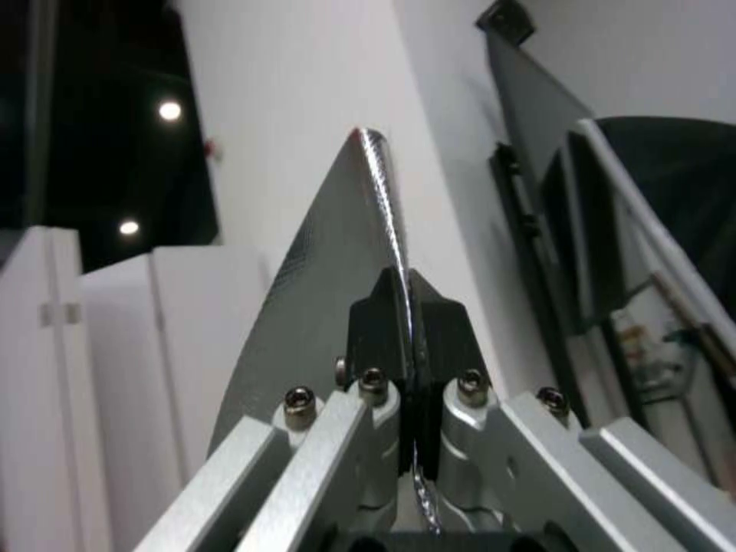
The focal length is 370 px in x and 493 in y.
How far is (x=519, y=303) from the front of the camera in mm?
1016

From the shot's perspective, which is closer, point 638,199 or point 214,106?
point 638,199

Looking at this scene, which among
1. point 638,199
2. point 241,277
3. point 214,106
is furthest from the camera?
point 214,106

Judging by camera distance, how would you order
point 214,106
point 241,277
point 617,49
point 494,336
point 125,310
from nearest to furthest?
1. point 494,336
2. point 125,310
3. point 241,277
4. point 214,106
5. point 617,49

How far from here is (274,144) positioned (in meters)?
1.513

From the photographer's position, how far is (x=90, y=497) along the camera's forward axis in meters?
0.925

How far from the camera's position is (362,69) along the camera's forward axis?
114.3 centimetres

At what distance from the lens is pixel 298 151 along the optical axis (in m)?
1.394

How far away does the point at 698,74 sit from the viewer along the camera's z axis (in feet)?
6.906

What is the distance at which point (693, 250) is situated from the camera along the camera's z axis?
1.017m

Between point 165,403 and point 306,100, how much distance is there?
35.71 inches

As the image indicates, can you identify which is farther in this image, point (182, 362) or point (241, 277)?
point (241, 277)

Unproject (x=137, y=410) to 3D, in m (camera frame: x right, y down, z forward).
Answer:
(-0.723, 0.311, 1.152)

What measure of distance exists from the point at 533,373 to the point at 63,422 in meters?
1.195

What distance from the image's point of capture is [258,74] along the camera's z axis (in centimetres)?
156.8

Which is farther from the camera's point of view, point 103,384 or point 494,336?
point 103,384

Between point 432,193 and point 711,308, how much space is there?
762 mm

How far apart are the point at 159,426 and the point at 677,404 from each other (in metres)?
1.929

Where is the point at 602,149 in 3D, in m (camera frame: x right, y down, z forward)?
(0.689, -0.285, 1.098)

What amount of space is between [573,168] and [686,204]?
0.354 metres

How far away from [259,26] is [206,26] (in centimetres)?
55.0

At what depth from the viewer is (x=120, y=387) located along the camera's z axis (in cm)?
115.1

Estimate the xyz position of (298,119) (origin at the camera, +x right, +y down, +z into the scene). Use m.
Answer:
(-0.266, -0.440, 1.385)
